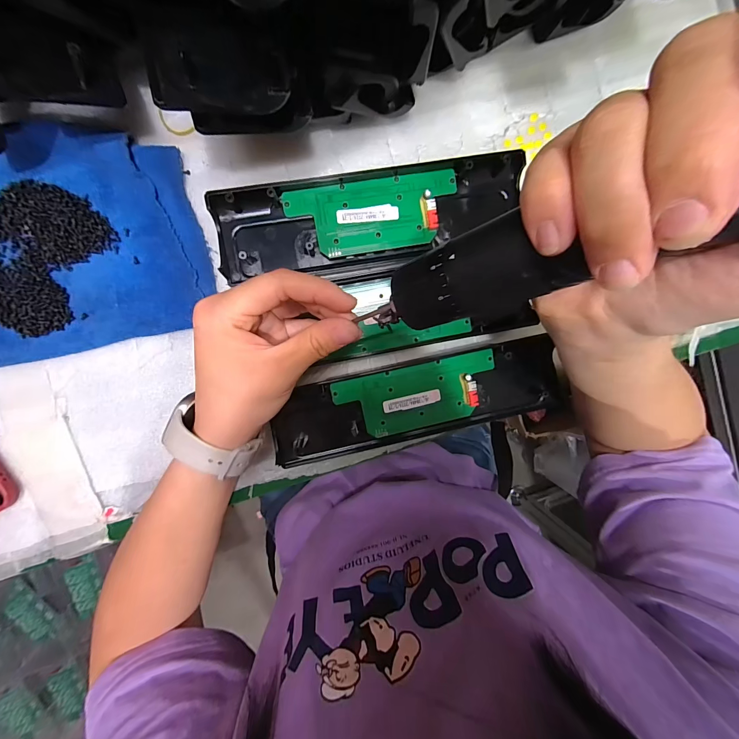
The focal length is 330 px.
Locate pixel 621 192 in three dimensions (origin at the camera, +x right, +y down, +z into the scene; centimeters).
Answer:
(6.7, -4.7, 8.7)

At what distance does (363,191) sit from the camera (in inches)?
10.24

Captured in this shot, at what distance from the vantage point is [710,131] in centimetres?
7.3

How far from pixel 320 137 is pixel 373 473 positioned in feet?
1.12

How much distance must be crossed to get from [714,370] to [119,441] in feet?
2.04

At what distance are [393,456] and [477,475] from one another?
111 millimetres

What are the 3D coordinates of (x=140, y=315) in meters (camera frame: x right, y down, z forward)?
(-0.178, -0.042, 0.255)

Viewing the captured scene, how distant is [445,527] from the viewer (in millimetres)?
268

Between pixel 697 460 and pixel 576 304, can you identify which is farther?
pixel 697 460

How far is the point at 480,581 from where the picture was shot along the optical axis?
21.7cm

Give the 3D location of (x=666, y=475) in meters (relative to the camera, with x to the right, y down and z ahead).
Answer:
(0.210, 0.075, 0.232)

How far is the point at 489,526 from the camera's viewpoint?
259 millimetres

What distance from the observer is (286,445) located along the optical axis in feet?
0.90

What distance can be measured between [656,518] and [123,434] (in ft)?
1.30

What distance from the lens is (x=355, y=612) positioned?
0.750ft

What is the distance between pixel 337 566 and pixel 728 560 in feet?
0.82

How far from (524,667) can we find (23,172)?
1.491ft

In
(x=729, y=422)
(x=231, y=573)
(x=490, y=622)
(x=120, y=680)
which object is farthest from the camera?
(x=231, y=573)

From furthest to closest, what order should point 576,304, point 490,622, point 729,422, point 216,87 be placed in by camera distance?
point 729,422 → point 490,622 → point 216,87 → point 576,304

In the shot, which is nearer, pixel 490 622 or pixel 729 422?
pixel 490 622

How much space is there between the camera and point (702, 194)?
78mm

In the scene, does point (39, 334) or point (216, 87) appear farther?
point (39, 334)

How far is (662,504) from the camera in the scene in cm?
22.6
